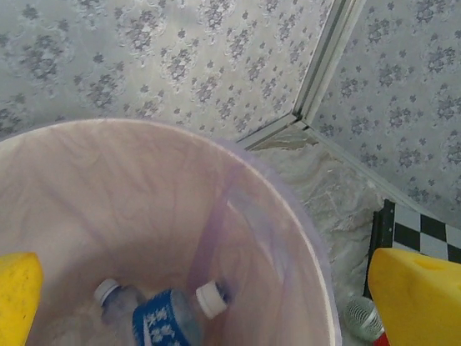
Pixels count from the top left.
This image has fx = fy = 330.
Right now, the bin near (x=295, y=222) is 13.3 cm from the gripper tips.
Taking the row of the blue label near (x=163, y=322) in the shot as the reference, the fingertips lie above it.
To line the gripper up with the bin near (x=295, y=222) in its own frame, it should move 6.0 cm right and 6.3 cm down.
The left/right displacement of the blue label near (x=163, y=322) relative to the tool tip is 3.7 cm left.
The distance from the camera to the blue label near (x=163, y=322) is 31.3 cm.
